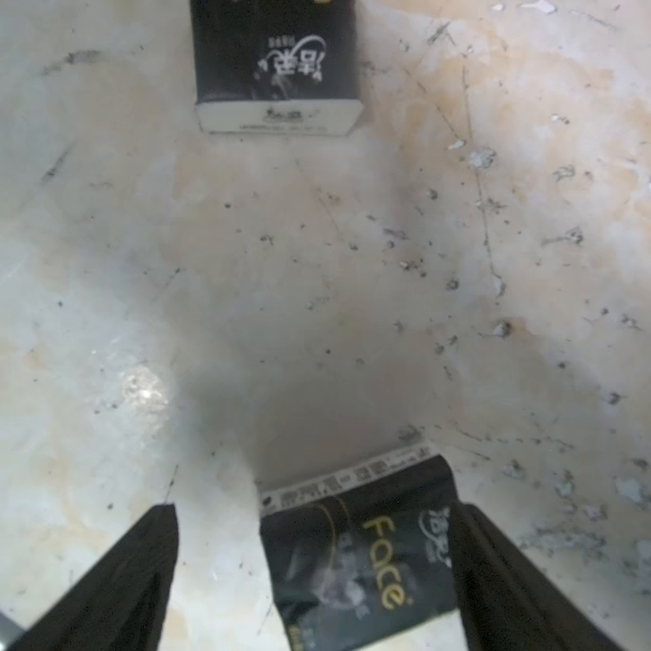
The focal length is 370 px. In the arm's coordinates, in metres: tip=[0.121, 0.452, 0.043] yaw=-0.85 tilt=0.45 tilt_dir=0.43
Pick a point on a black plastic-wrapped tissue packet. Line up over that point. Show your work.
Black plastic-wrapped tissue packet: at (358, 562)
Spot straight below the gripper: (292, 489)
Error right in the picture ≈ 0.019 m
Error up in the picture ≈ -0.016 m
Picture right, in the arm's axes = (cos(yaw), sin(yaw)) = (cos(-0.85), sin(-0.85)) = (0.660, -0.751)
Picture up, in the arm's axes = (-sin(yaw), cos(yaw)) = (0.751, 0.660)
Move = error right * picture right + error up * picture up = 0.019 * (0.660, -0.751) + (-0.016) * (0.751, 0.660) = (0.001, -0.025) m
Goal = tip + move = (0.121, 0.452) + (0.001, -0.025) = (0.122, 0.427) m
Distance to move = sqrt(0.001^2 + (-0.025)^2) = 0.025 m
Lined up before the move (within 0.02 m)? 0.025 >= 0.02, so no
